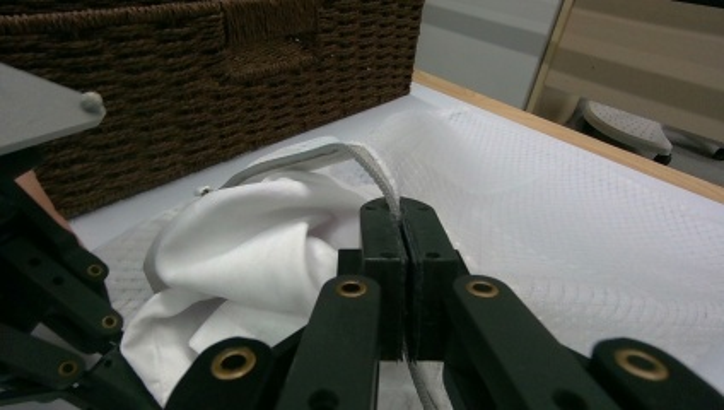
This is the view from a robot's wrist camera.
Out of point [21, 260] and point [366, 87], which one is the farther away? point [366, 87]
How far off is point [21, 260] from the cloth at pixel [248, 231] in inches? 3.2 in
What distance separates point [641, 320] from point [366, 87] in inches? 11.8 in
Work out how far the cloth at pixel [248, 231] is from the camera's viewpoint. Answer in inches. 5.0 in
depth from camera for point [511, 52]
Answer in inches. 53.0 in
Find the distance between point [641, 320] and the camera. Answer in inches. 8.2 in
